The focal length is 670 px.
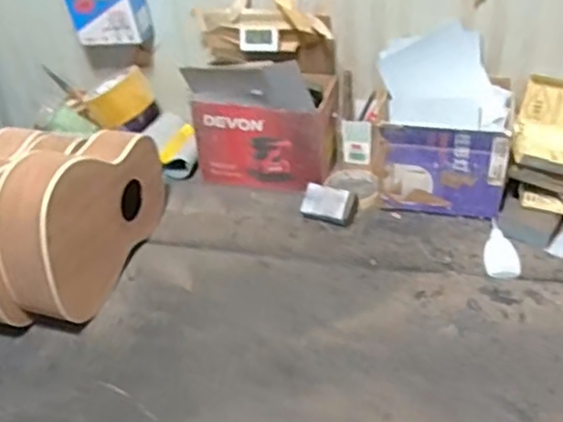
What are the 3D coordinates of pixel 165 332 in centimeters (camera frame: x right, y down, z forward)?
(-14.1, 14.9, 81.5)

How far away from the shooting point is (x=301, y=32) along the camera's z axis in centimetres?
94.5

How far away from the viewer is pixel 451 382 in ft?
2.38

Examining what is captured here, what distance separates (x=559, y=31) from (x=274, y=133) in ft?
1.31

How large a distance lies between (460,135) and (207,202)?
14.80 inches

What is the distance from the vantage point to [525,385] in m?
0.71

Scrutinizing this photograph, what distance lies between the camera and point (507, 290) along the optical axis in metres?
0.83

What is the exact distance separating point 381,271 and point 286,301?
0.13m

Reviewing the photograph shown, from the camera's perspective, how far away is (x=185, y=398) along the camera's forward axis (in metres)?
0.74

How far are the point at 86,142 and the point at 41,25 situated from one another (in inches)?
12.73

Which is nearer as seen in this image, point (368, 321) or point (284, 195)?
point (368, 321)

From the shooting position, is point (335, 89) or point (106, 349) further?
point (335, 89)

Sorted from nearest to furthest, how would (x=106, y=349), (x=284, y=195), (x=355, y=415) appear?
(x=355, y=415), (x=106, y=349), (x=284, y=195)

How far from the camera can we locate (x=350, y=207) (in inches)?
36.54

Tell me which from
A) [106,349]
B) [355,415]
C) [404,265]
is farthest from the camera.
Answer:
[404,265]

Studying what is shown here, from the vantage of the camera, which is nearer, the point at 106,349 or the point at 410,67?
the point at 106,349

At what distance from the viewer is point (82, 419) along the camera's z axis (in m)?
0.73

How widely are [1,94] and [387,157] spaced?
71.7 cm

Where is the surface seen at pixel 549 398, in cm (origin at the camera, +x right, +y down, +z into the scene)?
(27.7, 19.4, 69.9)

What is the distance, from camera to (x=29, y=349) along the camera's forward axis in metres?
0.81

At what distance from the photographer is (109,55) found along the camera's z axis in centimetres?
109.7

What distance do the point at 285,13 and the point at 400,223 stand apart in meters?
0.33

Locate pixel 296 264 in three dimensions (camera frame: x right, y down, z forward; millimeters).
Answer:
(20, 71, 889)
